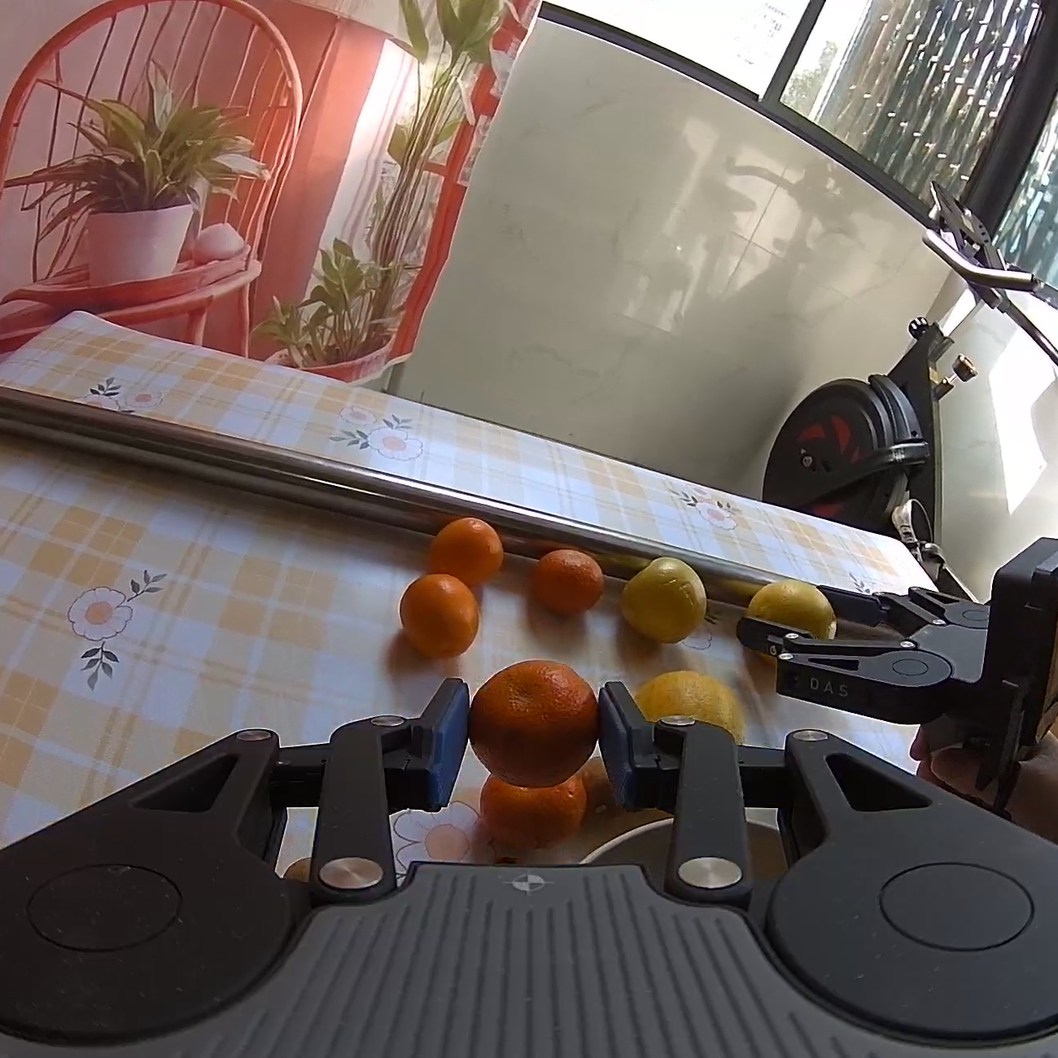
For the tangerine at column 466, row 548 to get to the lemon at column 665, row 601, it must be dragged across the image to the right.
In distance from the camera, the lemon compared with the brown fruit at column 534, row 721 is farther.
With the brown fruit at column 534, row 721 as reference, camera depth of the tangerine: farther.
